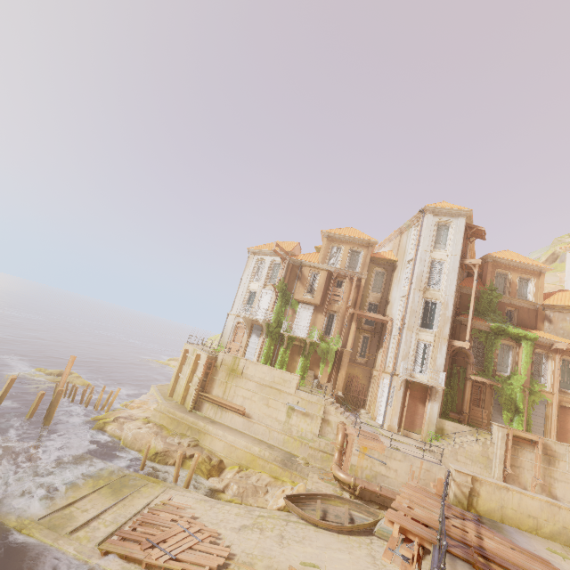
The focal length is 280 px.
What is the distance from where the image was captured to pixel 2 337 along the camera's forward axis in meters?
49.9

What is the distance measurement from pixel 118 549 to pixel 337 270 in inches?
1046

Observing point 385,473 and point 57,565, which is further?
point 385,473

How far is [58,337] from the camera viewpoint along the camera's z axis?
6644 centimetres

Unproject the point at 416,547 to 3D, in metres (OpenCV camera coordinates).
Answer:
(3.17, 6.33, 6.88)

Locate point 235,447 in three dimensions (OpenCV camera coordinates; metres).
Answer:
(-3.77, 12.40, 21.73)

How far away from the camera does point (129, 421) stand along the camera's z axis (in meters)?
24.0

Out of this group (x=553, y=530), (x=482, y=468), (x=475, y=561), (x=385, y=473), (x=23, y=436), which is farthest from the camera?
(x=23, y=436)

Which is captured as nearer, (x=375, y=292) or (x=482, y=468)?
(x=482, y=468)

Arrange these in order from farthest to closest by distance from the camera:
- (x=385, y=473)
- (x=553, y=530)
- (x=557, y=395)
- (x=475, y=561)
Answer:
1. (x=557, y=395)
2. (x=385, y=473)
3. (x=553, y=530)
4. (x=475, y=561)

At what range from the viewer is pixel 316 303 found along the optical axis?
30.4 meters

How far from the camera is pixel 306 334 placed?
30.2 metres

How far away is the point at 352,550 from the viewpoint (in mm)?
13797

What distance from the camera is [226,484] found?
19.5 meters

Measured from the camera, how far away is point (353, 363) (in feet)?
98.6

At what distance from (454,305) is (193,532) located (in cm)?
2636

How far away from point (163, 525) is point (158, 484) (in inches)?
176

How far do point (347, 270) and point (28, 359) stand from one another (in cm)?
4703

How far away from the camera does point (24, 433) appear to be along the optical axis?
2164cm

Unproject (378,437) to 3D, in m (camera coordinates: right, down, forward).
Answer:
(6.64, 10.79, 20.14)

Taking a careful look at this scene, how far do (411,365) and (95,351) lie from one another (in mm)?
64678

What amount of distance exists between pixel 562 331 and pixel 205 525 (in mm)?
33422

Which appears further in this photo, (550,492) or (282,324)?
(282,324)
